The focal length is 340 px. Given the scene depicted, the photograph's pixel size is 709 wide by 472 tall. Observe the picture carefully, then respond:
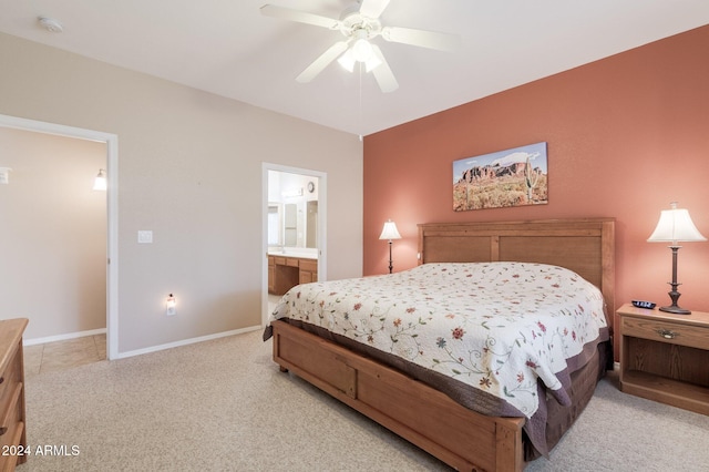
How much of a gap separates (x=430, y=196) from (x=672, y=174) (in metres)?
2.22

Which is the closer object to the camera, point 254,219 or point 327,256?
point 254,219

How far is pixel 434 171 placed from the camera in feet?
13.7

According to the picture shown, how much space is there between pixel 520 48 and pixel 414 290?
2.13 meters

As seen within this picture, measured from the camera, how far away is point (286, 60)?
2.92 m

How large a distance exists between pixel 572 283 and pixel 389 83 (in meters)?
2.08

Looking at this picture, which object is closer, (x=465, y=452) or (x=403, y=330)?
(x=465, y=452)

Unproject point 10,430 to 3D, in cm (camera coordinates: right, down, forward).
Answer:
(-149, 84, 146)

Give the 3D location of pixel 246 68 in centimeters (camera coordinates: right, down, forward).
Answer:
(-98, -152, 306)

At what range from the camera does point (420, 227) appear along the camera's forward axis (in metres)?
4.23

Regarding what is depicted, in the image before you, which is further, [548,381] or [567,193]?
[567,193]

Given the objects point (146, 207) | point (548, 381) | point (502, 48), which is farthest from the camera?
point (146, 207)

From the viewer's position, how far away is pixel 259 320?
402cm

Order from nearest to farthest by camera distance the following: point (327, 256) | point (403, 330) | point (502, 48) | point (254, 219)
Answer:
point (403, 330) → point (502, 48) → point (254, 219) → point (327, 256)

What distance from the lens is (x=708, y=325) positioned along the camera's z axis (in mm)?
2064

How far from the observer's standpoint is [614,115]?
2.86 meters

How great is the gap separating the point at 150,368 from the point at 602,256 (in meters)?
3.92

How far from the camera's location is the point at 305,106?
13.0 ft

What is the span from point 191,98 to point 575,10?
339 centimetres

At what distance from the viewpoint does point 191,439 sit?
188 cm

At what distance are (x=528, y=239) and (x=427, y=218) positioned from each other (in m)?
1.28

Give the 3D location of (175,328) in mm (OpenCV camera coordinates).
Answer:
(-1805, 933, 3396)

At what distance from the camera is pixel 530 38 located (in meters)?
2.58
